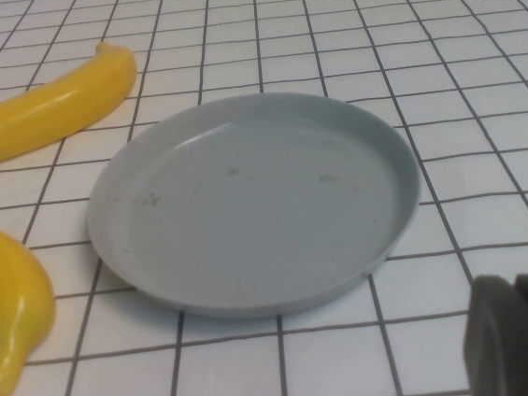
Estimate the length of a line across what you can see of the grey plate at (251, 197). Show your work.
Real size ≈ 18.1 cm
Opposite edges: (88, 213), (418, 197)
Size in pixels = √((418 − 88)² + (213 − 197)²) = 330 px
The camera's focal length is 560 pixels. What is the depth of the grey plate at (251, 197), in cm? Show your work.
Depth = focal length × real size / size in pixels = 560 × 18.1 / 330 = 30.7 cm
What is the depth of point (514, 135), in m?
0.36
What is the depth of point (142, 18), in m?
0.54
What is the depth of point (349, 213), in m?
0.32
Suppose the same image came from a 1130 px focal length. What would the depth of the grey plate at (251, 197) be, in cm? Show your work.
Depth = focal length × real size / size in pixels = 1130 × 18.1 / 330 = 62.0 cm
